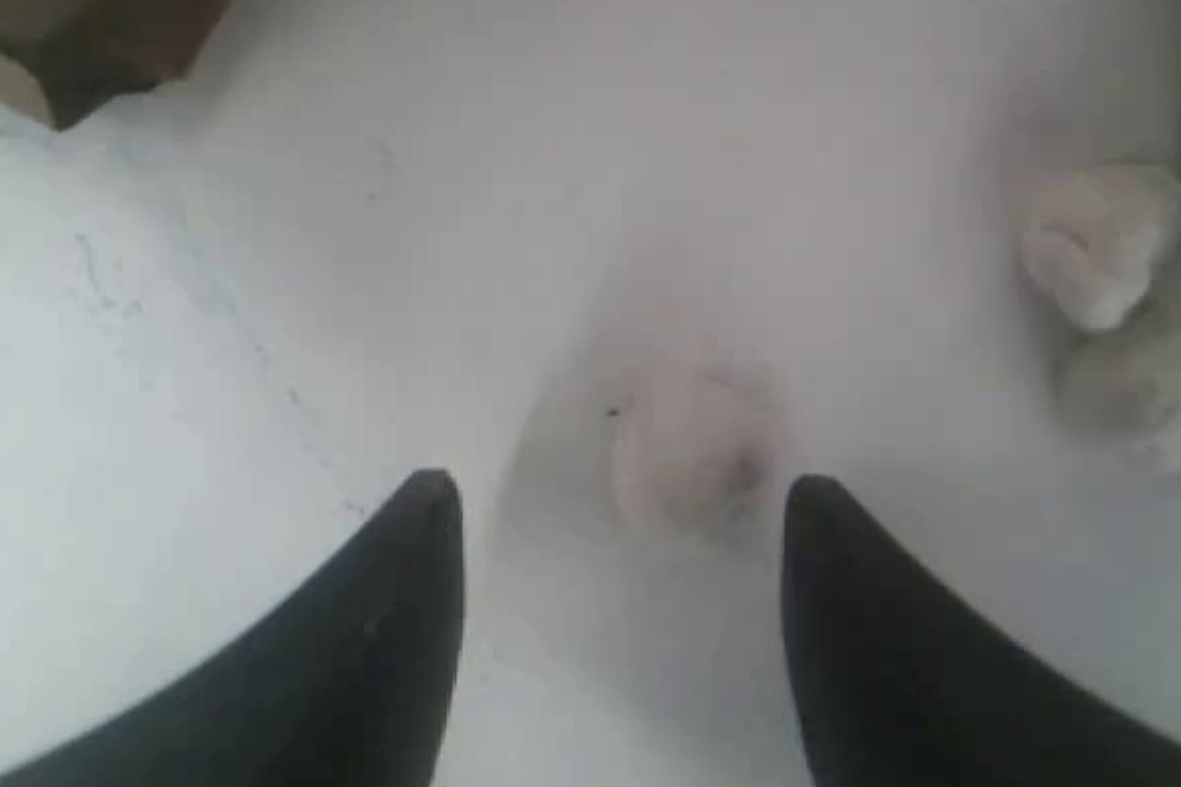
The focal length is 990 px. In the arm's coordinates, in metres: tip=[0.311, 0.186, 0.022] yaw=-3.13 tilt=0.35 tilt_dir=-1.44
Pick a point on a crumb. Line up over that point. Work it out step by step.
Crumb: at (687, 443)
Where the gripper would land: (616, 521)
Offset right in the image: about 0.009 m
Offset up in the image: about 0.011 m
Image right, in the arm's axes = (cos(yaw), sin(yaw)) = (cos(-3.13), sin(-3.13)) = (-1.000, -0.012)
Image up, in the arm's axes = (-sin(yaw), cos(yaw)) = (0.012, -1.000)
Move = offset right * image right + offset up * image up = 0.009 * (-1.000, -0.012) + 0.011 * (0.012, -1.000) = (-0.009, -0.011) m
Goal = tip + move = (0.311, 0.186) + (-0.009, -0.011) = (0.302, 0.175) m
Distance to move = sqrt((-0.009)^2 + (-0.011)^2) = 0.014 m
Lined up before the move (within 0.02 m)? 0.014 < 0.02, so yes
